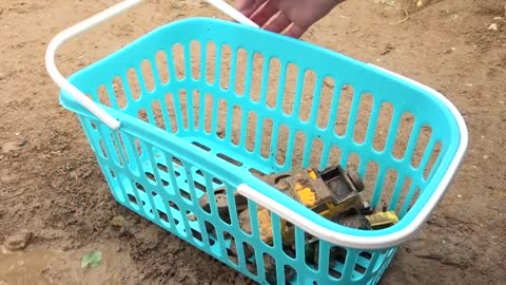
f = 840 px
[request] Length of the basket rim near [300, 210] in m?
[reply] It's 0.366 m long.
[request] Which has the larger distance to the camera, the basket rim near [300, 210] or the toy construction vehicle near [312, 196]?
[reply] The farther one is the toy construction vehicle.
